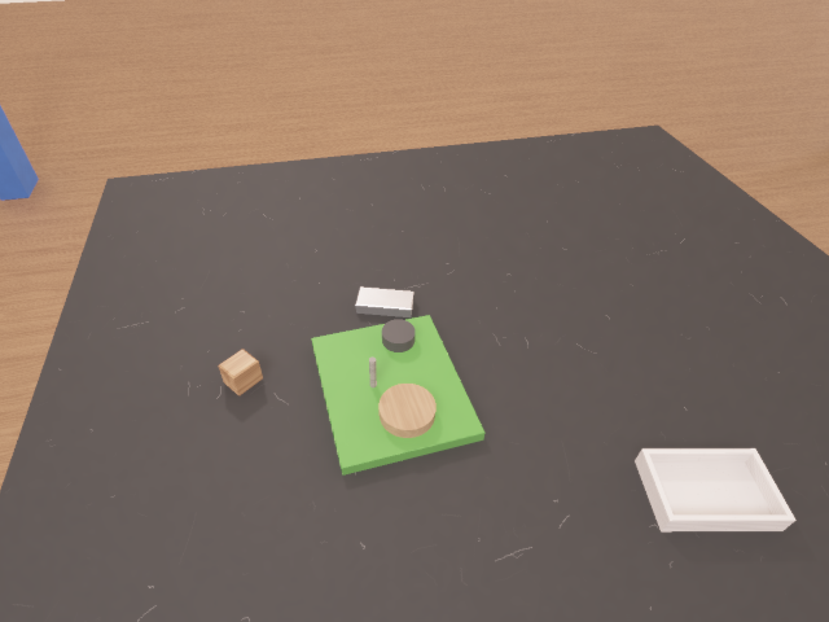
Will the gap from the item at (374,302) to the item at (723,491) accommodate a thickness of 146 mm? Yes
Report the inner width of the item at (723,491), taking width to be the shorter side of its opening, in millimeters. 45 mm
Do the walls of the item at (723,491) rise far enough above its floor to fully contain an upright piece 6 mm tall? Yes
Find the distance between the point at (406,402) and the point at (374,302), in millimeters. 124 mm
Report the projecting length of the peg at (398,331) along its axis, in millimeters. 11 mm
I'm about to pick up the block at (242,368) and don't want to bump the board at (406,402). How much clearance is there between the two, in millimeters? 46 mm
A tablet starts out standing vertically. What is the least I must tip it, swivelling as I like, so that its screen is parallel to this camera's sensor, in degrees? 44°
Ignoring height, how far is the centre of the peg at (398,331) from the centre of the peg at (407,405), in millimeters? 78 mm
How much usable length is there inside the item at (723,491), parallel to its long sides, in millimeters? 75 mm
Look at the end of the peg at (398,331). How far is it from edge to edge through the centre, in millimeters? 29 mm
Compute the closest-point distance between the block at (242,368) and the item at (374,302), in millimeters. 109 mm
